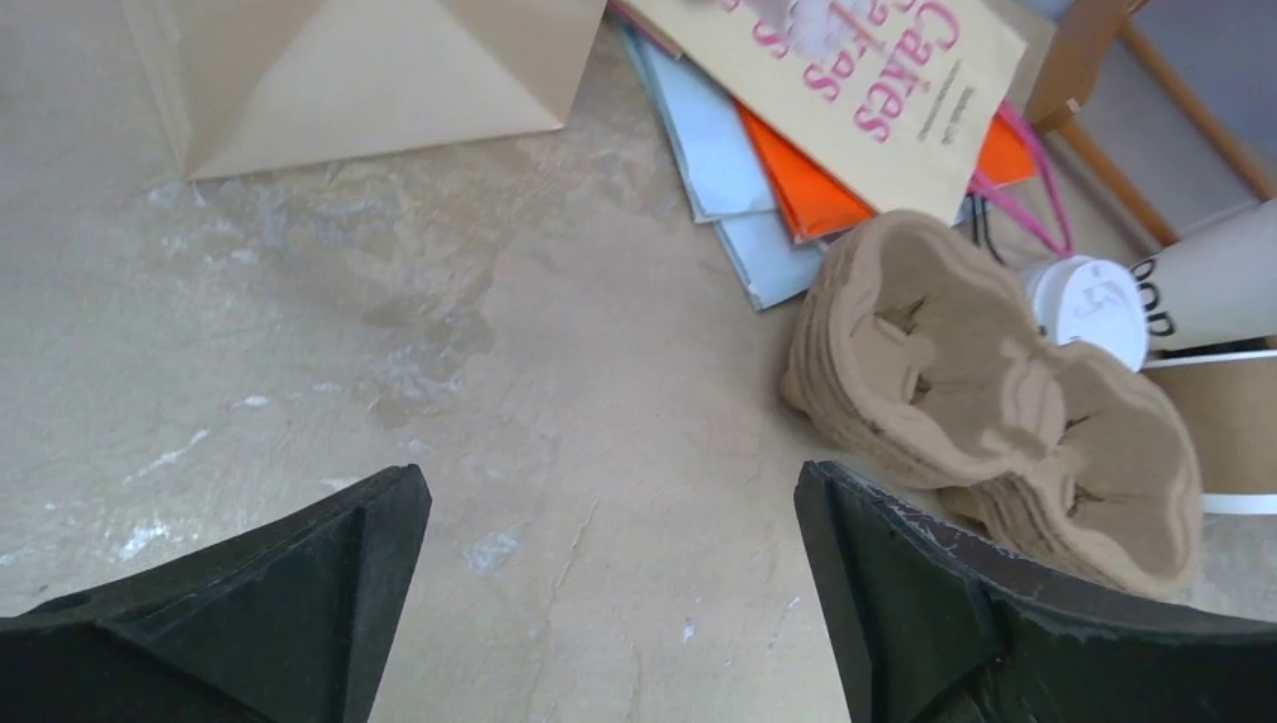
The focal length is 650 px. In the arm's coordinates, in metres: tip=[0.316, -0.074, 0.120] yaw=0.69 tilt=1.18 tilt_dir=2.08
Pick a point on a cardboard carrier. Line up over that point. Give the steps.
Cardboard carrier: pixel (996, 407)
Going straight down, the gripper lands at: (507, 516)
Error right in the image ≈ 0.187 m
Error up in the image ≈ 0.047 m
Image right, in the arm's axes = (cos(yaw), sin(yaw)) = (cos(0.69), sin(0.69)) = (0.771, 0.637)
Image up, in the arm's axes = (-sin(yaw), cos(yaw)) = (-0.637, 0.771)
Move = error right * image right + error up * image up = 0.187 * (0.771, 0.637) + 0.047 * (-0.637, 0.771) = (0.114, 0.155) m
New position = tip + move = (0.316, -0.074) + (0.114, 0.155) = (0.430, 0.081) m
Length of the move = sqrt(0.114^2 + 0.155^2) = 0.192 m
Lined up before moving (within 0.02 m)? 0.192 >= 0.02, so no
